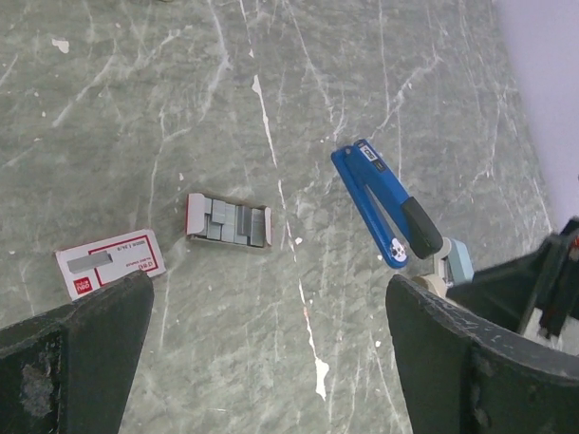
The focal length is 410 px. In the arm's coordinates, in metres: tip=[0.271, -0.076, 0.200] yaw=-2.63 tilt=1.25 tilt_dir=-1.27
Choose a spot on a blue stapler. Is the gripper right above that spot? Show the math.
Blue stapler: at (369, 179)
Where the gripper would land: (133, 317)
Gap right in the image: about 0.220 m
Gap up in the image: about 0.156 m
Image right, in the arm's axes = (cos(yaw), sin(yaw)) = (cos(-2.63), sin(-2.63)) = (-0.872, -0.490)
Image up, in the arm's axes = (-sin(yaw), cos(yaw)) = (0.490, -0.872)
Move = gap right * image right + gap up * image up = 0.220 * (-0.872, -0.490) + 0.156 * (0.490, -0.872) = (-0.115, -0.244) m
New position = tip + move = (0.271, -0.076) + (-0.115, -0.244) = (0.156, -0.320) m
Distance to move = sqrt((-0.115)^2 + (-0.244)^2) = 0.270 m
Lined up (within 0.02 m)? 0.270 >= 0.02, so no
